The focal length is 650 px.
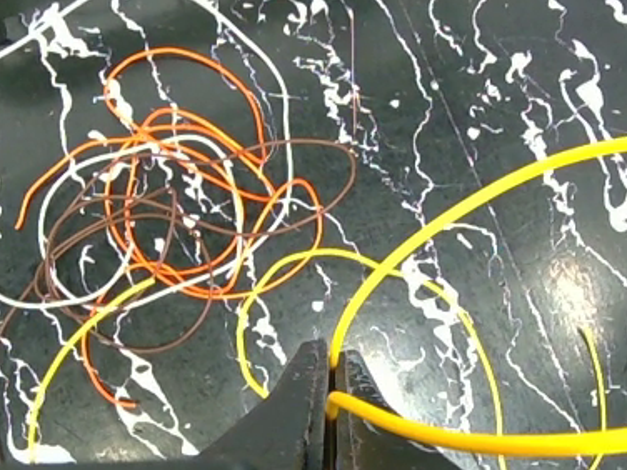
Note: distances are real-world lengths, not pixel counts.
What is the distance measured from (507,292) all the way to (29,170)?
26.9 centimetres

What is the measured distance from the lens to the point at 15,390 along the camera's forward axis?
330mm

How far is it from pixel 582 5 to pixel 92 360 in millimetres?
357

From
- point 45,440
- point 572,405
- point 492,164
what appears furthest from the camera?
point 492,164

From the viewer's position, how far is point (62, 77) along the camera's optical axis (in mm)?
368

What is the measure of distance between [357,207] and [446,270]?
61 millimetres

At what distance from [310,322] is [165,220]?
0.095 meters

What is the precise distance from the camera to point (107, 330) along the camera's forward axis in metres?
0.340

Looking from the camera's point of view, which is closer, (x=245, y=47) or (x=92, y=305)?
(x=92, y=305)

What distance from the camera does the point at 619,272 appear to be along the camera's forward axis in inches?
14.52

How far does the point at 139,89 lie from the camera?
0.370m

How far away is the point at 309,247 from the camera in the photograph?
358 mm

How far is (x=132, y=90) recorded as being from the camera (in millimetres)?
370

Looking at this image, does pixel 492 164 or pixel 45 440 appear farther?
pixel 492 164

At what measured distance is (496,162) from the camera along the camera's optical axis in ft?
1.238

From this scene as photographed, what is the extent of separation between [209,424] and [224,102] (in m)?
0.176

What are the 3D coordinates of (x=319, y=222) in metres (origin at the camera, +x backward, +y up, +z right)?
(-0.357, 0.006, 0.004)

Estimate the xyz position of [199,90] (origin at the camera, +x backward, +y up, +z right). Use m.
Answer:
(-0.373, 0.080, -0.063)

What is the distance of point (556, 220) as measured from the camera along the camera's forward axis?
1.222 ft

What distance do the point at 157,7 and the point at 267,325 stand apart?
0.192m

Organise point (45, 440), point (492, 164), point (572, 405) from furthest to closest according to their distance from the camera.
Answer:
point (492, 164) → point (572, 405) → point (45, 440)

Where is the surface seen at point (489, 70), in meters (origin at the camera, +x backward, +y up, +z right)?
(-0.390, 0.098, 0.105)

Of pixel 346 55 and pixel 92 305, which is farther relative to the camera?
pixel 346 55
